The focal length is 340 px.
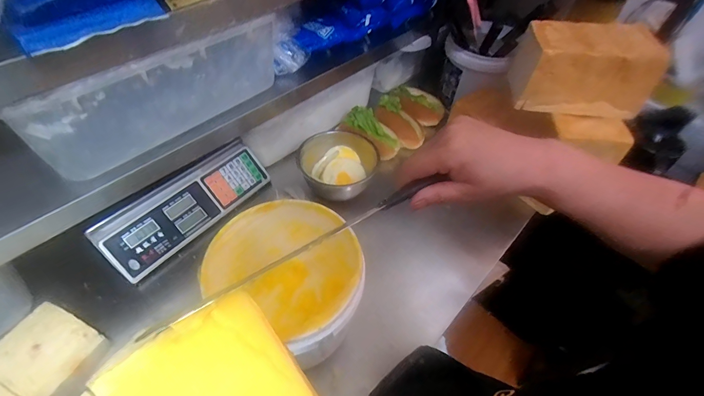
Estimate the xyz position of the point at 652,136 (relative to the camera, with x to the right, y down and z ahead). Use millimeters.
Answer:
(717, -148, 816)

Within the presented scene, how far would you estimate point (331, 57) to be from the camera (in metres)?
0.821

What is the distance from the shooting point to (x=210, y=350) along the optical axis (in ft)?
0.749

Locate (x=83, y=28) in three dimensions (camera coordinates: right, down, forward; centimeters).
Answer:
(-29.5, -18.6, 37.6)

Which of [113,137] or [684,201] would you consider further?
[113,137]

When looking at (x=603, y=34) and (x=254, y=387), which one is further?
(x=603, y=34)

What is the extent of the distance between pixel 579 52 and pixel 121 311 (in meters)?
0.876

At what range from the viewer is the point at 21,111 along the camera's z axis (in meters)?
0.397

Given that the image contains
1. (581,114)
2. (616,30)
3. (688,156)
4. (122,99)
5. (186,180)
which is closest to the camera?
(122,99)

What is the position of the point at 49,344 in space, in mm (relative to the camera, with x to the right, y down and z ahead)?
(-452, 219, 510)

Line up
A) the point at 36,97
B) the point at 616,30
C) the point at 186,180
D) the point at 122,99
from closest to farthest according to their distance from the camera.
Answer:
the point at 36,97 < the point at 122,99 < the point at 616,30 < the point at 186,180

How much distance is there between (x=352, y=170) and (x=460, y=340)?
104.8 cm

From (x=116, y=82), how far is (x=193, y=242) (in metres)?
0.335

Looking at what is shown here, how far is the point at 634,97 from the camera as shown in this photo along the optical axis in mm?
624

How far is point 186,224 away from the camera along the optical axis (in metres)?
0.666

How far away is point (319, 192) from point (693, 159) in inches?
37.06

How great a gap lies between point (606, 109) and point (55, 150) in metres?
0.837

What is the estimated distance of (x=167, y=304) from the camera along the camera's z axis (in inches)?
23.31

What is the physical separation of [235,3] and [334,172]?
350 millimetres

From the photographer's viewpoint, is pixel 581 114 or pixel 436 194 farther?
pixel 581 114

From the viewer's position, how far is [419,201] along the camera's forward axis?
0.299 metres

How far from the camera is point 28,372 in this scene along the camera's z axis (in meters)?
0.488

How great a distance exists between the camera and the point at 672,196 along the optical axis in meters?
0.284
